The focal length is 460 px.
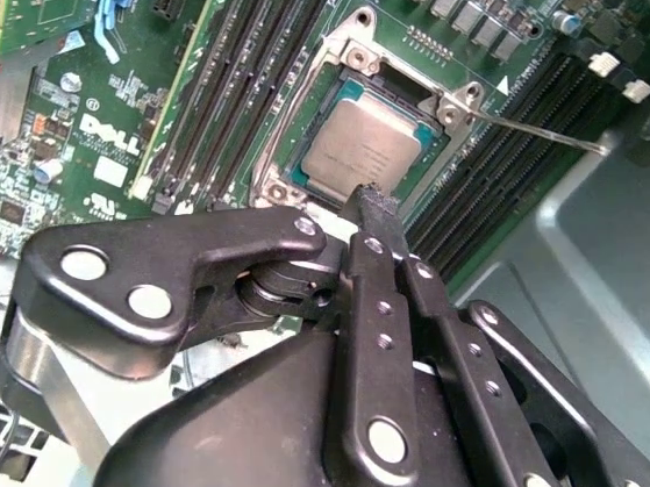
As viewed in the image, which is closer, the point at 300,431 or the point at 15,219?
the point at 300,431

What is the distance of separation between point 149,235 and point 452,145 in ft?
0.524

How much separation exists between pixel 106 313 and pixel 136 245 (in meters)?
0.017

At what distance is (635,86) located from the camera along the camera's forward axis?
0.175m

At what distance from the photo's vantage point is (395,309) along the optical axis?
0.094 meters

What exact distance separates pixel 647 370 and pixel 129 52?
22.4cm

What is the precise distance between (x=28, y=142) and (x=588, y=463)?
0.780 feet

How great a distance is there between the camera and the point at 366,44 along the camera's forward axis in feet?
0.598

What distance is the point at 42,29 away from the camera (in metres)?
0.136

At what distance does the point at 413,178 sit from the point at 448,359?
13.8 cm

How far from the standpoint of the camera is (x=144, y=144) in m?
0.209

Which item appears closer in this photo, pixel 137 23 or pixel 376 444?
pixel 376 444

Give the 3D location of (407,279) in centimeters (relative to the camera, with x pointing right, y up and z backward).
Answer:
(2.2, -0.9, -12.0)

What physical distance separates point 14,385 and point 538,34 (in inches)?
8.05

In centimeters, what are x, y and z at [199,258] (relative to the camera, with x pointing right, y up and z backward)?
(-2.3, -0.3, -8.4)

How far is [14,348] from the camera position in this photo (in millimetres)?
72

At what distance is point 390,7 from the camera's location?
0.581ft

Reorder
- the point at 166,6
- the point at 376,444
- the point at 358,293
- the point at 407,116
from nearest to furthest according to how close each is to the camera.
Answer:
the point at 376,444, the point at 358,293, the point at 166,6, the point at 407,116

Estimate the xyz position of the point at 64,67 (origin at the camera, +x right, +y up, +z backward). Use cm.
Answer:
(-10.7, 7.2, -19.0)

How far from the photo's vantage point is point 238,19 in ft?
0.580

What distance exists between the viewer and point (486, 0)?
0.175 m

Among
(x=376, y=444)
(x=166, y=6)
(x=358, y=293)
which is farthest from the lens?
(x=166, y=6)
